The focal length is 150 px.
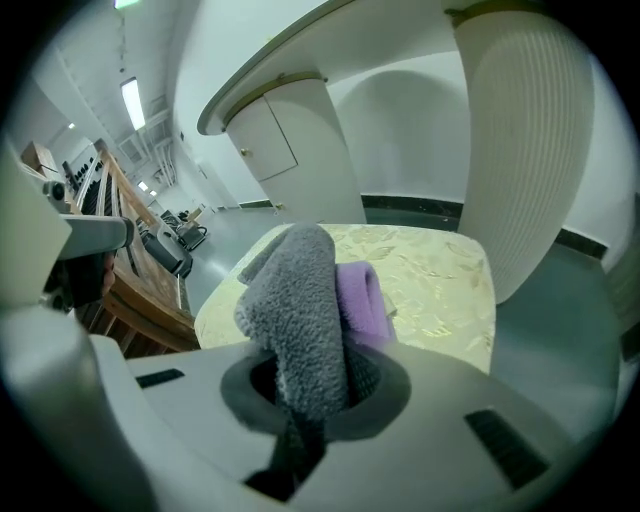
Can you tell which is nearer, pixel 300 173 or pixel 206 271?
pixel 300 173

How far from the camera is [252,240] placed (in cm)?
134.7

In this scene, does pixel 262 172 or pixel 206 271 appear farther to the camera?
pixel 206 271

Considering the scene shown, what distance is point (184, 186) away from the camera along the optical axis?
387.2cm

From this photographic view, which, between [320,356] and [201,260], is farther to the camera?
[201,260]

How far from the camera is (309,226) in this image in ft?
0.357

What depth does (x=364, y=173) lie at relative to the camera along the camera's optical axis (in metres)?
0.801

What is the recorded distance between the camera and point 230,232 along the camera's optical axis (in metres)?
1.818

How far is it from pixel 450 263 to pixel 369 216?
2.798ft

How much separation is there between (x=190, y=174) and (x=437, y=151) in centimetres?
497.7

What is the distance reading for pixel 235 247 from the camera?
4.636 feet

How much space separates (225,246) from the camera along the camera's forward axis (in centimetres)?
155.7

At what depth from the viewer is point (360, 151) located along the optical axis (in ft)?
2.341

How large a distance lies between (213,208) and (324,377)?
4.954 meters

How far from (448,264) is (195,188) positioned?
5500mm

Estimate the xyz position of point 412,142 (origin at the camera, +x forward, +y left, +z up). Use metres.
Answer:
(0.526, -0.429, 0.512)

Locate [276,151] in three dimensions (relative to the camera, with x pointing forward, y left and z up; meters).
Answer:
(0.392, 0.125, 0.310)
